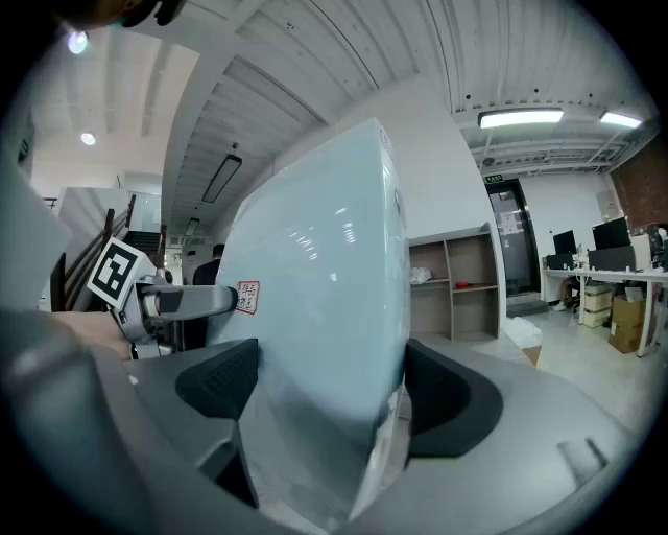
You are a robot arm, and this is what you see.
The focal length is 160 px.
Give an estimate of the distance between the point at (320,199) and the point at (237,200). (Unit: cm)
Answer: It comes to 335.8cm.
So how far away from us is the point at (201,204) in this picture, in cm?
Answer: Approximately 254.1cm.
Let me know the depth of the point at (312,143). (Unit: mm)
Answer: About 1524mm from the camera.
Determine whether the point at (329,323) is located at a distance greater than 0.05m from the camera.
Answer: yes
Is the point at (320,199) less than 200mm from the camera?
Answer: yes
